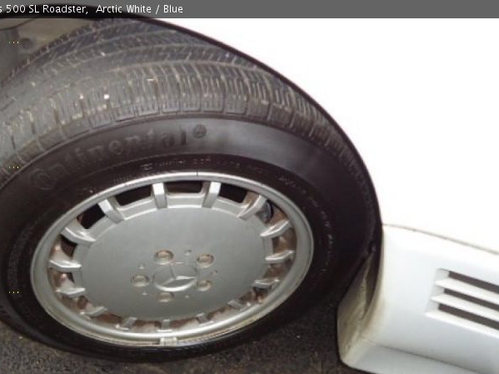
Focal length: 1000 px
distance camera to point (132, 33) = 1.44 meters
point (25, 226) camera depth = 1.46 meters
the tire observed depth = 1.38 meters
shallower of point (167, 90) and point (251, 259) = point (167, 90)
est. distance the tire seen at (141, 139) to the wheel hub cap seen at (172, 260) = 0.25 meters
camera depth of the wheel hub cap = 1.56 meters
